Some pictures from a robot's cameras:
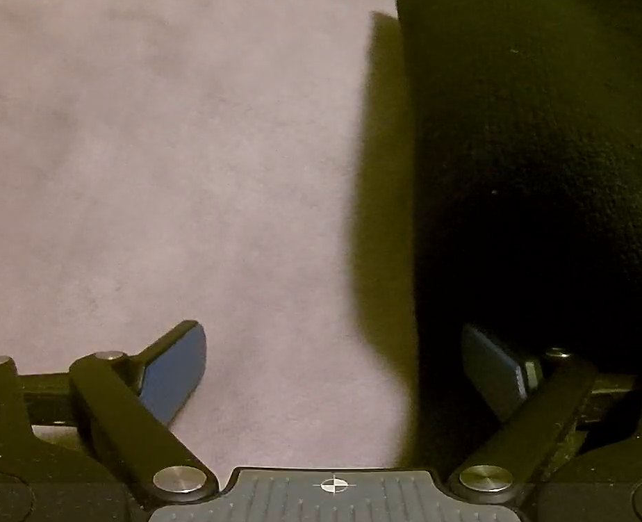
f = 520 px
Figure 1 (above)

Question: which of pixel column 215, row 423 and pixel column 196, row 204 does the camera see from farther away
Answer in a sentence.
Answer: The farther one is pixel column 196, row 204.

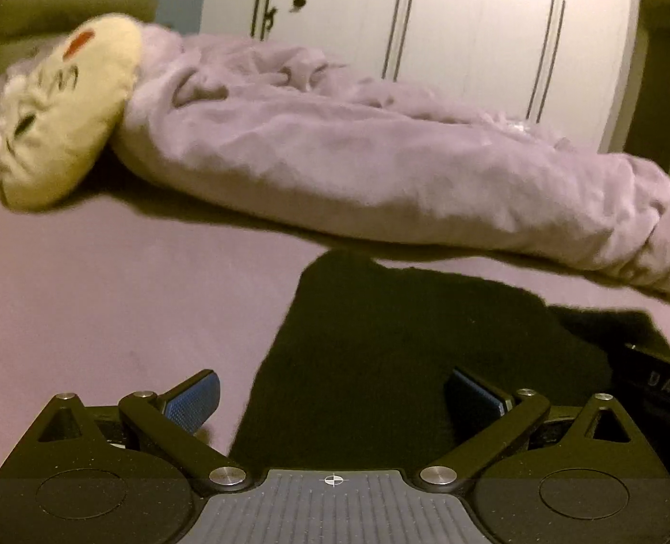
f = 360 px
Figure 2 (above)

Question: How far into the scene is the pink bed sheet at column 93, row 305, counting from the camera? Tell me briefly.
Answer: Estimated at 21.1cm.

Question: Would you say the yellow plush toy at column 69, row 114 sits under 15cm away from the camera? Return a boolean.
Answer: false

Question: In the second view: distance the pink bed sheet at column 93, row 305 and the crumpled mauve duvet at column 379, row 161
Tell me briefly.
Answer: Estimated: 27.0cm.

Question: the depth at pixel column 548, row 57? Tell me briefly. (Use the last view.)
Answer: 135.0cm, roughly.

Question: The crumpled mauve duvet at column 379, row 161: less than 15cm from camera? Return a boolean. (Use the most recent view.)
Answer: false

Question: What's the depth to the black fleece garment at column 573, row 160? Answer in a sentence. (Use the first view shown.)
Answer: I'd say 11.8cm.

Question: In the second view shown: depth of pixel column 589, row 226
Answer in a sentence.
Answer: It's 31.8cm away.

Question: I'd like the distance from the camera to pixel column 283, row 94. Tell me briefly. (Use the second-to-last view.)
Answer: About 24.4cm from the camera.

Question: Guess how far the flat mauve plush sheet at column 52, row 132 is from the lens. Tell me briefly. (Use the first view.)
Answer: 19.4cm.

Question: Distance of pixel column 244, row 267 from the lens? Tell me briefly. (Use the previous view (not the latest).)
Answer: Close to 18.0cm.

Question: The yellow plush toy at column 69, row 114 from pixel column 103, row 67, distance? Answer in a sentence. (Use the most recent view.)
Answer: I'd say 6.7cm.

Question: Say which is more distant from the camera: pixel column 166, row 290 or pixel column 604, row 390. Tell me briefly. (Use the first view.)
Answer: Pixel column 166, row 290.

